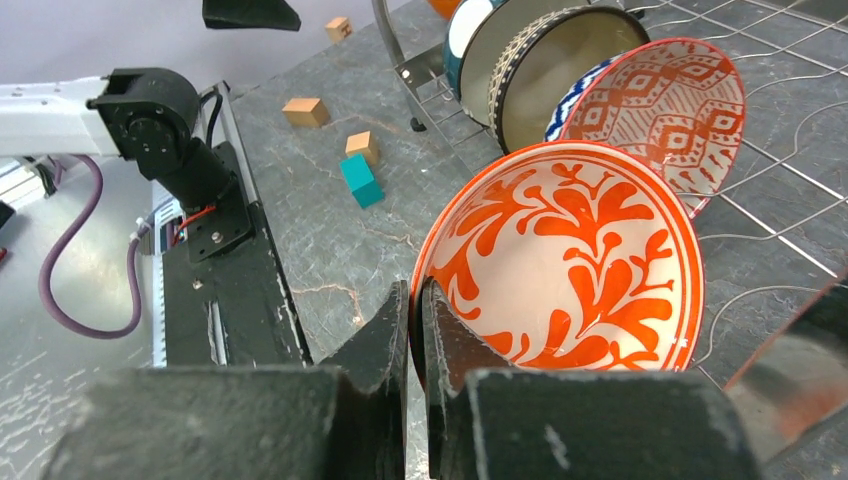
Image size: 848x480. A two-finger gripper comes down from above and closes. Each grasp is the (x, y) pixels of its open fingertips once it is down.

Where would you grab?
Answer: [[342, 195], [384, 173]]

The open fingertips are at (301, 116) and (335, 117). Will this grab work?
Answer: No

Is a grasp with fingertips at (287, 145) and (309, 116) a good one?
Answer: No

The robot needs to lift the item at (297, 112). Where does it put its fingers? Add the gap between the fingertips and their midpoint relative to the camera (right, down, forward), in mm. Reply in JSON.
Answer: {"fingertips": [[298, 136], [334, 99]], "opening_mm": 71, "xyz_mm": [-128, -152, 530]}

